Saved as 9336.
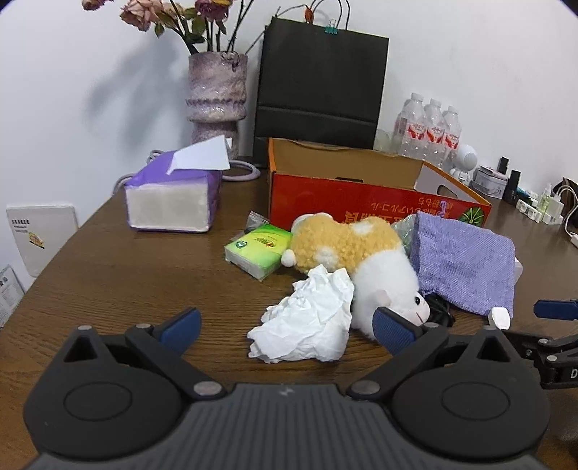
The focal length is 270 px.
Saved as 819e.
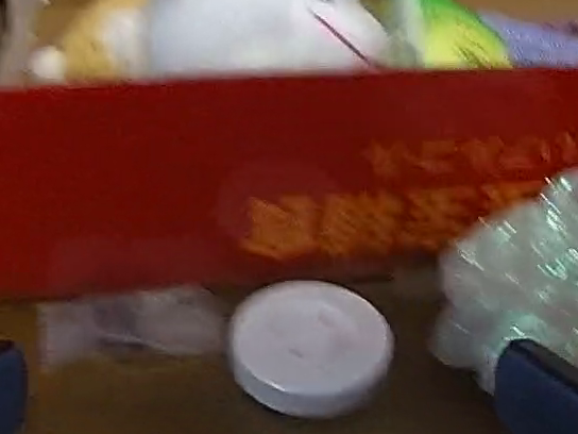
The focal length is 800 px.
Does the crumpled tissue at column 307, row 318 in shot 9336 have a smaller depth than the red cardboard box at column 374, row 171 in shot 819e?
yep

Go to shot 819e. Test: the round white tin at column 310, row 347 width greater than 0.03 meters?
yep

